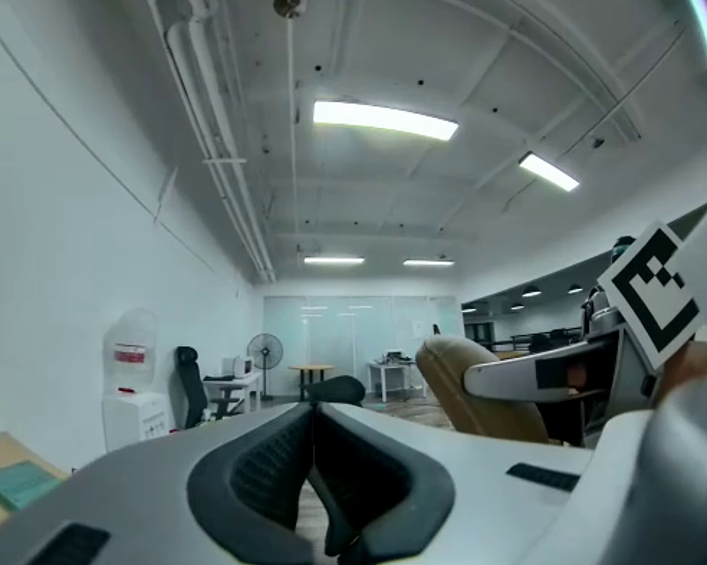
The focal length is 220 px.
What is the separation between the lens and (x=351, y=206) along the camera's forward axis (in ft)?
16.819

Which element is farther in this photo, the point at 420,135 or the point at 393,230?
the point at 393,230

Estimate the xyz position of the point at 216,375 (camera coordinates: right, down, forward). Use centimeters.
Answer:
(-214.2, 148.8, 282.3)

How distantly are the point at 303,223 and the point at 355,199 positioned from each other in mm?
1666

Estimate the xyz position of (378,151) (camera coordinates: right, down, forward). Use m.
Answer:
(0.486, -2.260, 3.525)

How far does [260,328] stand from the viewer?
232.56 inches

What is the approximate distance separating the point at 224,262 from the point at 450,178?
4.808 metres

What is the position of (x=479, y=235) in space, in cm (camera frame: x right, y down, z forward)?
(422.1, -159.8, 693.9)

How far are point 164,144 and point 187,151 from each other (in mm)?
533

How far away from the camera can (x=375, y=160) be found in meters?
3.738

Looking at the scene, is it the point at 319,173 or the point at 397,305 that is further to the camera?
the point at 397,305

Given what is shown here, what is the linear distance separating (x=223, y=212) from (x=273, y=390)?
4.792m

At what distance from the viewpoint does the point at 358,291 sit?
22.634 feet

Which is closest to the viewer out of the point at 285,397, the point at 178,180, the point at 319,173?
the point at 178,180

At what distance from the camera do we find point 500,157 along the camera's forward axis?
3552 mm

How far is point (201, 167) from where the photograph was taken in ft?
7.540

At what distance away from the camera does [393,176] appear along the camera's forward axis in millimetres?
4200

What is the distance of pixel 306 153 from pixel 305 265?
393.8cm

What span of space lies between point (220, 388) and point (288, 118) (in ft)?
12.516

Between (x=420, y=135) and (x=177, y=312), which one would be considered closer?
(x=177, y=312)

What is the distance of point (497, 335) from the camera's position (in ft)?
22.294

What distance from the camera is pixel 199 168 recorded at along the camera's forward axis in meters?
2.236

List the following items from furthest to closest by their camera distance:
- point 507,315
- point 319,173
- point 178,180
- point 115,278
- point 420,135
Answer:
point 507,315 → point 319,173 → point 420,135 → point 178,180 → point 115,278
